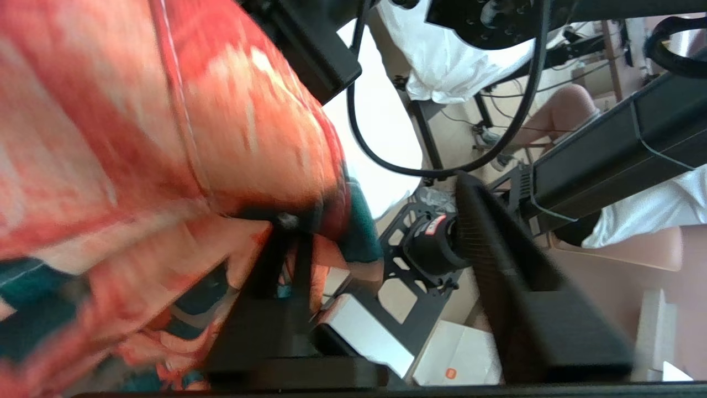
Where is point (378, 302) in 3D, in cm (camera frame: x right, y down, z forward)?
(3.4, 14.0, 51.2)

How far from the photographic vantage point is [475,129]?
185.7 cm

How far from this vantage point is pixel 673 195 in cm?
106.7

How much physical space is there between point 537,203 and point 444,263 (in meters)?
0.181

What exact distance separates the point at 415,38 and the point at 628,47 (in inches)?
23.81

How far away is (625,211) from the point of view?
115.6cm

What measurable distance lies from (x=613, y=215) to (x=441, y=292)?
951 millimetres

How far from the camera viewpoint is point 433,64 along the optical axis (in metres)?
1.012

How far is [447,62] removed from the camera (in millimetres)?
993

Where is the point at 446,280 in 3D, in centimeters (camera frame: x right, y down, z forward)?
(14.6, 12.0, 56.7)

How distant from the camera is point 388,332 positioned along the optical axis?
50.5 centimetres

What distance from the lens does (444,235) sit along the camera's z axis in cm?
49.9

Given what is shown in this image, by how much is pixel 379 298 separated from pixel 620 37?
104.3cm

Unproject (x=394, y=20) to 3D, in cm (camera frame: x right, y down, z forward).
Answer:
(11.3, -51.7, 100.1)

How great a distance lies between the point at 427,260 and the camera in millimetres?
525

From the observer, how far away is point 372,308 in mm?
504

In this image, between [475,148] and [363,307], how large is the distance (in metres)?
1.551
